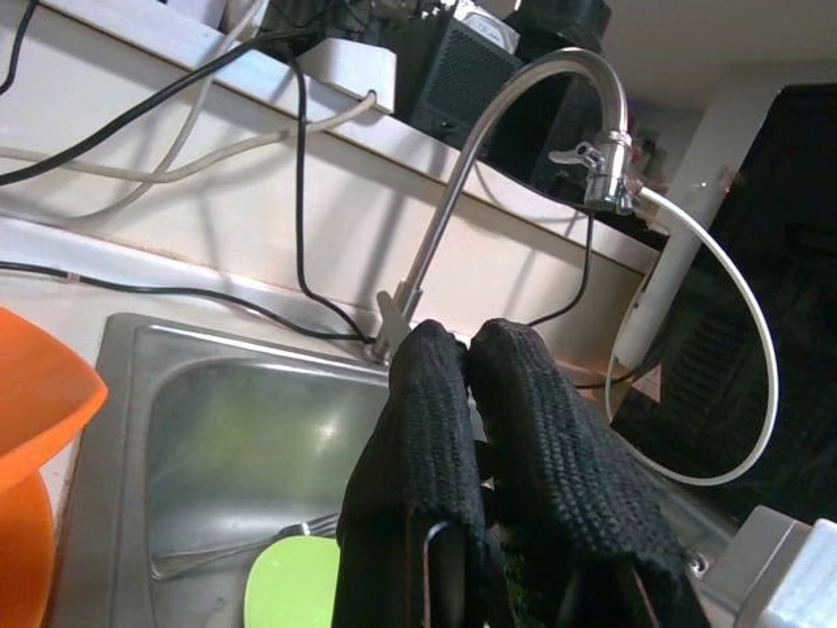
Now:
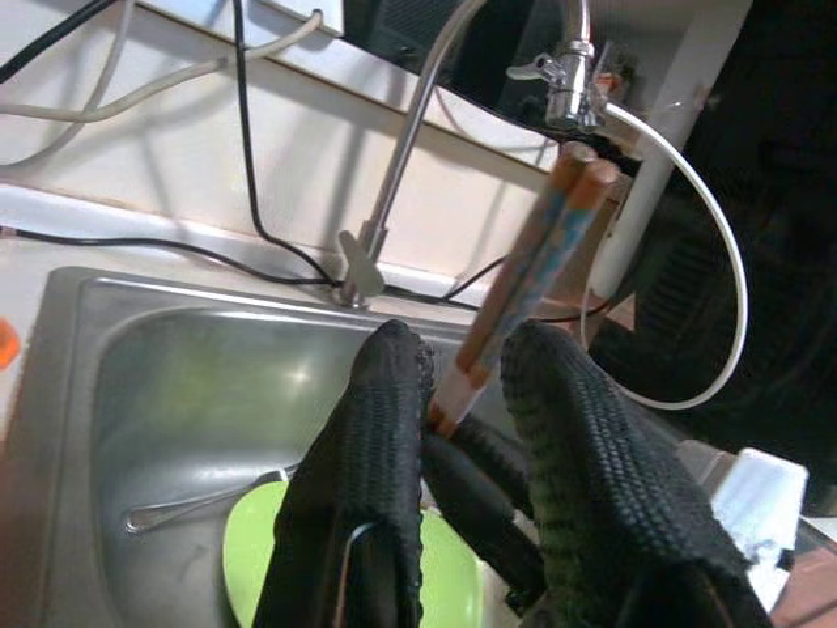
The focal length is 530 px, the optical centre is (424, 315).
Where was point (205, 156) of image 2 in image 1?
[257, 215]
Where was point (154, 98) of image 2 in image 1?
[219, 163]
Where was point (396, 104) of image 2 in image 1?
[437, 175]
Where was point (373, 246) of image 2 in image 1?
[407, 306]
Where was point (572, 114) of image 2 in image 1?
[609, 197]
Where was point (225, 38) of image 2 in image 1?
[288, 113]
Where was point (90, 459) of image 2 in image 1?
[144, 502]
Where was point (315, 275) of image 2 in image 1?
[349, 331]
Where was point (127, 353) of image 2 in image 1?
[174, 399]
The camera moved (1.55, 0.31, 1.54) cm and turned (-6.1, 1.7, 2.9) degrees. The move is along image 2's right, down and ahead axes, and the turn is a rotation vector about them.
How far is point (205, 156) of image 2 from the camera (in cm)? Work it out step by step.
In image 1: (257, 215)
Lens distortion: small
Without the rotation = (257, 215) rotated by (6.1, -1.7, -2.9) degrees = (228, 163)
Shift in x = 228 − 205 = 23 px
Pixels from centre = 228 − 424 = -196 px
Depth = (focal length × move right − pixels from centre × move ahead) / shift = (530 × 1.55 − (-196) × 1.54) / 23 = (821.5 − (-301.84)) / 23 = 1123.34 / 23 = 48.8 cm
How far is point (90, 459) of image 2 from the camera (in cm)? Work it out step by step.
In image 1: (144, 502)
Lens distortion: small
Without the rotation = (144, 502) rotated by (6.1, -1.7, -2.9) degrees = (141, 457)
Shift in x = 141 − 90 = 51 px
Pixels from centre = 141 − 424 = -283 px
Depth = (focal length × move right − pixels from centre × move ahead) / shift = (530 × 1.55 − (-283) × 1.54) / 51 = (821.5 − (-435.82)) / 51 = 1257.32 / 51 = 24.7 cm
